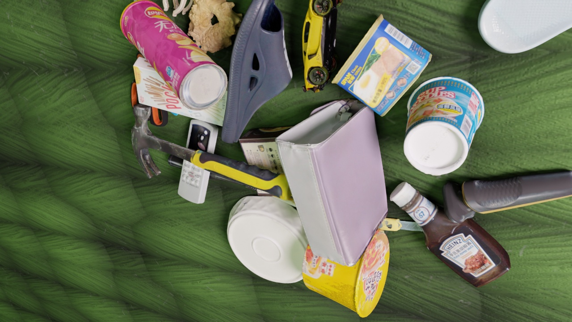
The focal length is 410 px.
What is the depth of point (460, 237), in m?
0.603
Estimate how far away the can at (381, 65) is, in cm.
53.0
